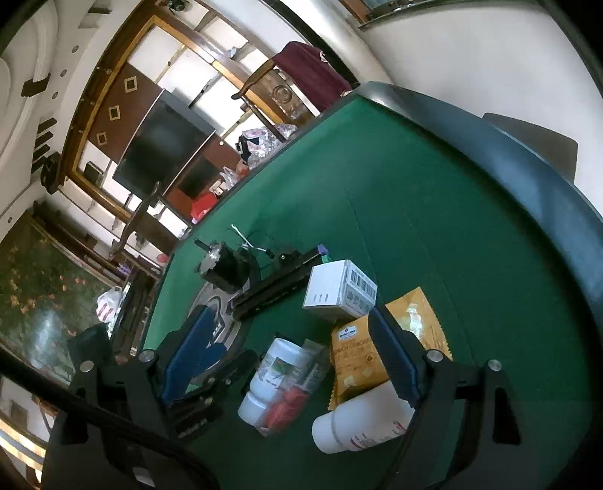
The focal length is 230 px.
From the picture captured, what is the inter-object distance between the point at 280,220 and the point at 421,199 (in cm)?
21.7

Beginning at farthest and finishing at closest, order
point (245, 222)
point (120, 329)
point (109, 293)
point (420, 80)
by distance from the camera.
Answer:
point (109, 293), point (120, 329), point (420, 80), point (245, 222)

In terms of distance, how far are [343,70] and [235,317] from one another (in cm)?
171.0

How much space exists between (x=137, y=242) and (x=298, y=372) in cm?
327.5

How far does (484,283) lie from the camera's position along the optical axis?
0.113 m

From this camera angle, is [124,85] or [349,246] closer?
[349,246]

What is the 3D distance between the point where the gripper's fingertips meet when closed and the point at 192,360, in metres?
0.064

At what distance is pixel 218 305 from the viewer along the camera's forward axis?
0.342 metres

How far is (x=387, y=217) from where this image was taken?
8.32 inches

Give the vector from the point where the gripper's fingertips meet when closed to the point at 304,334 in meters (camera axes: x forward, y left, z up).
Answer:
(0.076, -0.013, -0.042)

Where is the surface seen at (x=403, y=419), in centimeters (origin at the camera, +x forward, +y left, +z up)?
(8.2, -5.6, -8.4)

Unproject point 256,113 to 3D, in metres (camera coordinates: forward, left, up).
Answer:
(1.086, 0.178, 0.721)

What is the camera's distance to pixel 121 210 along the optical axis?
7.671ft

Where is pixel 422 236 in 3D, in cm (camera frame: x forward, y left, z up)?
(17.1, -11.0, 1.0)

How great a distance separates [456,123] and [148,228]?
1.181 m

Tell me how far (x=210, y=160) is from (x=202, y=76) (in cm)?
85.2

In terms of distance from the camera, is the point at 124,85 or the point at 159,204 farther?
the point at 159,204

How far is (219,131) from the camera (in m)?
1.937

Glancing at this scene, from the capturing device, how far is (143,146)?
182.2 centimetres

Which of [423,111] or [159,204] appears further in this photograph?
[159,204]

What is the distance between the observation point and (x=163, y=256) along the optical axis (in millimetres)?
2566

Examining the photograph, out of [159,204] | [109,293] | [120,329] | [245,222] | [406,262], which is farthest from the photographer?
[159,204]

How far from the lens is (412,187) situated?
0.675 ft

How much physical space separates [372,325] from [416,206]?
0.142 metres

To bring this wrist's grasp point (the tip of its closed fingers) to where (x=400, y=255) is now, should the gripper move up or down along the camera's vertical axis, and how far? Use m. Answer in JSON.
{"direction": "up", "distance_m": 0.031}

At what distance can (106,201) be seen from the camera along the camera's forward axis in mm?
2201

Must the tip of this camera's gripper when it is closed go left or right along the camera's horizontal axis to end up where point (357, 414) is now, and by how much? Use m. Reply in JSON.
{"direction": "right", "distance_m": 0.035}
